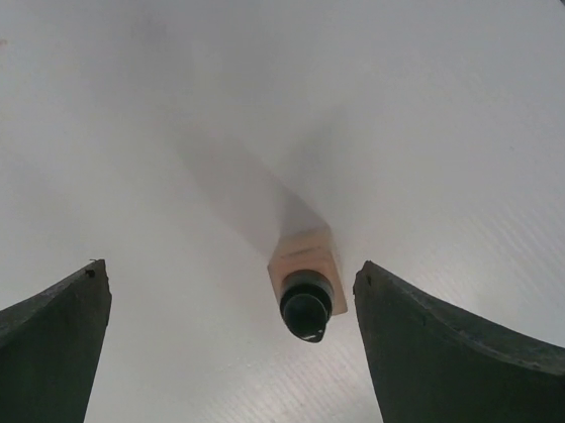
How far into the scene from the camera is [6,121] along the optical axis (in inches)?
10.79

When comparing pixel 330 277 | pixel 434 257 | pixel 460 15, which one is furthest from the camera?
pixel 434 257

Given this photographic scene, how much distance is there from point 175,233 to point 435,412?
0.211 meters

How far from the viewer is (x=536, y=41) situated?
24.1cm

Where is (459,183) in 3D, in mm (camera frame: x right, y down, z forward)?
(98, -16, 256)

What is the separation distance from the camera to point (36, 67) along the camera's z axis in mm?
266

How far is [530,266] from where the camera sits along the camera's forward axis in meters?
0.260

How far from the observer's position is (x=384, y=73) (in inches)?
9.83

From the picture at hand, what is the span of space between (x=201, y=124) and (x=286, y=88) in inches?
2.18

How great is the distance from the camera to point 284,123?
0.259m

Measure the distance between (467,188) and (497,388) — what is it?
0.201 metres

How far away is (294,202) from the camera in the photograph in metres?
0.267

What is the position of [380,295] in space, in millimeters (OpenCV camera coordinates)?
(27, 24, 125)

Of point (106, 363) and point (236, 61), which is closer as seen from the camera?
point (236, 61)

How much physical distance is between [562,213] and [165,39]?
0.246 metres

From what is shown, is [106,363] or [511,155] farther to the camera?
[106,363]

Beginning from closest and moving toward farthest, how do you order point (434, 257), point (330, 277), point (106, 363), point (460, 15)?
point (330, 277), point (460, 15), point (434, 257), point (106, 363)

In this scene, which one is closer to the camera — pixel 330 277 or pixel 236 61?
pixel 330 277

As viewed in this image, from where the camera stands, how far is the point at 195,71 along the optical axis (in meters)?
0.258

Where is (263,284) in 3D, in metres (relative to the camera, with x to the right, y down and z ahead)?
(-0.013, 0.046, 0.277)

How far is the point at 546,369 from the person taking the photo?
66 millimetres

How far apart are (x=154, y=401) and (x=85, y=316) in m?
0.212

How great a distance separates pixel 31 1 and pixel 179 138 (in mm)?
128
